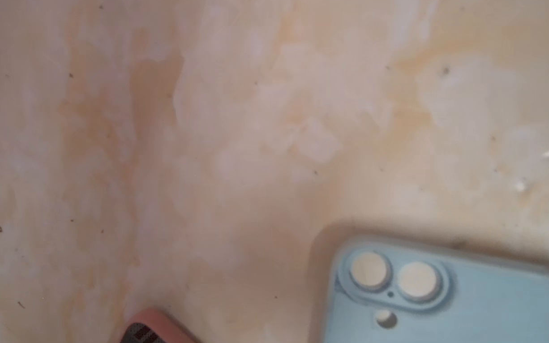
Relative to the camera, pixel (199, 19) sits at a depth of 5 inches.
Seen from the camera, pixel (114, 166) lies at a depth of 6 inches.
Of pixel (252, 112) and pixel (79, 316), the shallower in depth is pixel (252, 112).
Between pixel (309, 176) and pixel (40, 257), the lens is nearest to pixel (309, 176).
